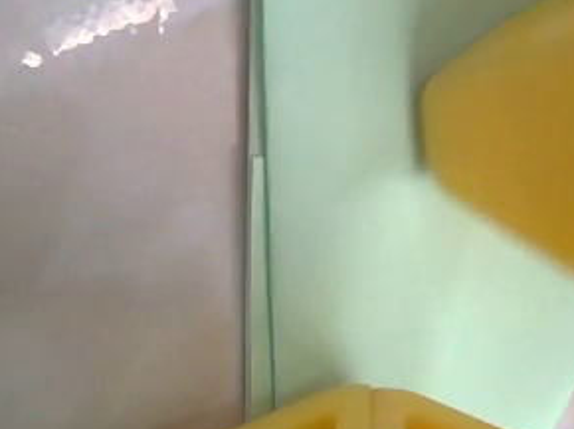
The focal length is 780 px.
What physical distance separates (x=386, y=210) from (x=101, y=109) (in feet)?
0.126

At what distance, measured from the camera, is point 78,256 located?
0.078m

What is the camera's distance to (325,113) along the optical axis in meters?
0.091

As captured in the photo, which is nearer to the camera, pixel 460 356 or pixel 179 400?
pixel 179 400

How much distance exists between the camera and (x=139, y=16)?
0.254ft

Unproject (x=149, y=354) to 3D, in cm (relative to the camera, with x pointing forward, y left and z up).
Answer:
(8.3, 1.4, -1.4)

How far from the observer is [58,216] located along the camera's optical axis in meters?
0.076

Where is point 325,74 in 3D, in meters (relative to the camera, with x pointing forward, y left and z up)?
(0.090, -0.005, 0.016)

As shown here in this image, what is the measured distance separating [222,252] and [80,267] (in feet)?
0.050

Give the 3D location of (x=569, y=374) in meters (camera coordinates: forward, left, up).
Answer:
(0.122, -0.045, -0.025)

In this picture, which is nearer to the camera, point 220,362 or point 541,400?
point 220,362

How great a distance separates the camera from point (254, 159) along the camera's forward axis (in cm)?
8.6

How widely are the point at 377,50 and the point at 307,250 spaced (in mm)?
26

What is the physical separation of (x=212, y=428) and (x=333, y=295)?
2.0cm

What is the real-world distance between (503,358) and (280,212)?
0.045 meters

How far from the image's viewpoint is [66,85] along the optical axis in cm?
7.5

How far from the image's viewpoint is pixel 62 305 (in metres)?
0.077

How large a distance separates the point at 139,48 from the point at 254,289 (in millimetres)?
29

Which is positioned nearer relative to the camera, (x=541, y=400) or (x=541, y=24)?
(x=541, y=24)

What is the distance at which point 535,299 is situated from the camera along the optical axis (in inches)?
4.55

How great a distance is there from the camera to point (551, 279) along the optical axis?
0.385ft
